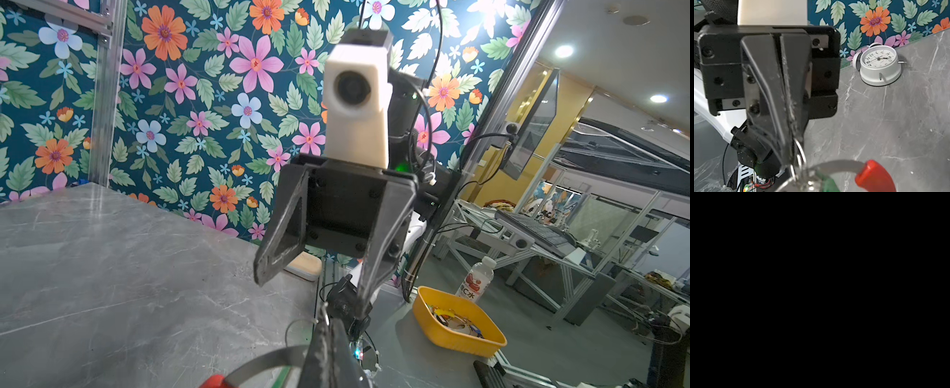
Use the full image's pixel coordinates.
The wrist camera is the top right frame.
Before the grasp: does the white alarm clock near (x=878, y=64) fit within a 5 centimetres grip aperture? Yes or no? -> no
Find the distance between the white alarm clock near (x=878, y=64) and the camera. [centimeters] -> 64.4 centimetres
